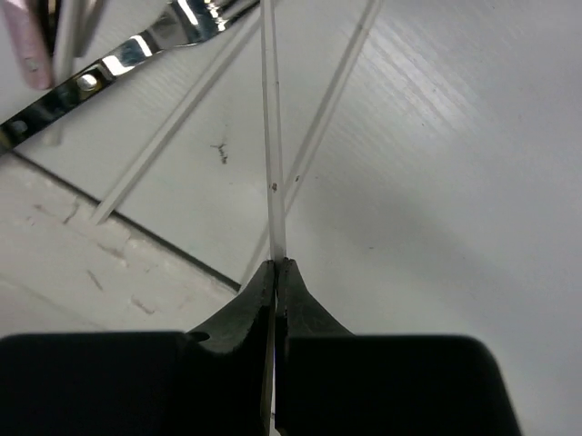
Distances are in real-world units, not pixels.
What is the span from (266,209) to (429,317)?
6.05 inches

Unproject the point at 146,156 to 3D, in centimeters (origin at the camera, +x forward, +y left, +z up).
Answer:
(20.3, 8.3, 3.6)

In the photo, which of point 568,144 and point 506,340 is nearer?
point 568,144

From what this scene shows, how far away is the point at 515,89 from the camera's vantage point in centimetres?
19.8

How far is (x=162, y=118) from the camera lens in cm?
19.7

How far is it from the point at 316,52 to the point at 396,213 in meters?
0.109

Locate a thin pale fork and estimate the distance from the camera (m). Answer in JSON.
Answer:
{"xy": [271, 136], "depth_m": 0.204}

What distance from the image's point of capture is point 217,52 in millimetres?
183

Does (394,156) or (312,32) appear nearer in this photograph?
(312,32)

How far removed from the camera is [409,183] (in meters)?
0.222

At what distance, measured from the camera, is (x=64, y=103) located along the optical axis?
0.581 feet

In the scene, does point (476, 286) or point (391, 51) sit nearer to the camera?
point (391, 51)

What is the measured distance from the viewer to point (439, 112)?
20.2 cm

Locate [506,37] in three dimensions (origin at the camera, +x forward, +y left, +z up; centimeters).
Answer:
(18.6, -11.2, 9.6)

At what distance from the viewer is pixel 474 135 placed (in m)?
0.210

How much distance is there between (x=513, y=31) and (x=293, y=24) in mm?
115

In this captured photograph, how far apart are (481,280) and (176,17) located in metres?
0.255

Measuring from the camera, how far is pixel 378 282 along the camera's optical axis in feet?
0.839
